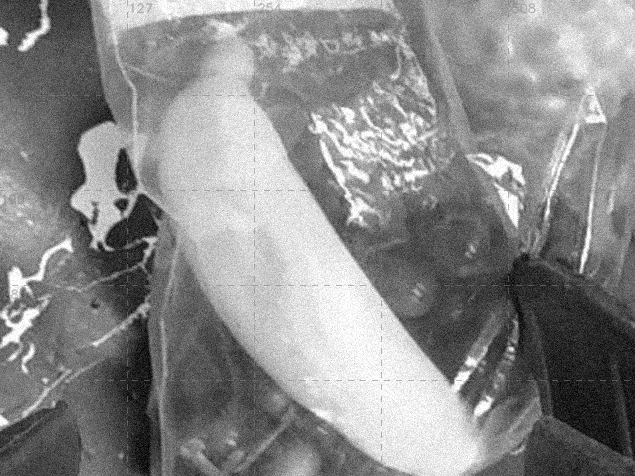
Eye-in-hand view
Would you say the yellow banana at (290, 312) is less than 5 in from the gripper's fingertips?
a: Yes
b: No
a
